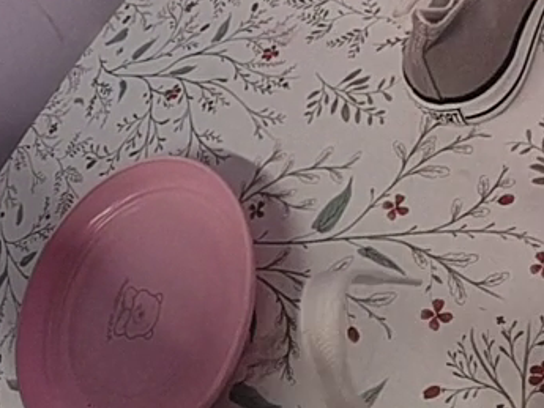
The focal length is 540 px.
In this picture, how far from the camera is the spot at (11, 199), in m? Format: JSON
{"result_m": 0.491}
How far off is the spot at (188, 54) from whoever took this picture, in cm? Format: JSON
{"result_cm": 43.5}
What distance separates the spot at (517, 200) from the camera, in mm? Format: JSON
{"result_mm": 239}
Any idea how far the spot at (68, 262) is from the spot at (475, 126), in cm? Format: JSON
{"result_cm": 28.6}
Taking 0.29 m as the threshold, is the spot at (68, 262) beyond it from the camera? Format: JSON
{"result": true}
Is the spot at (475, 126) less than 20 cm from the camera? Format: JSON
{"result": false}
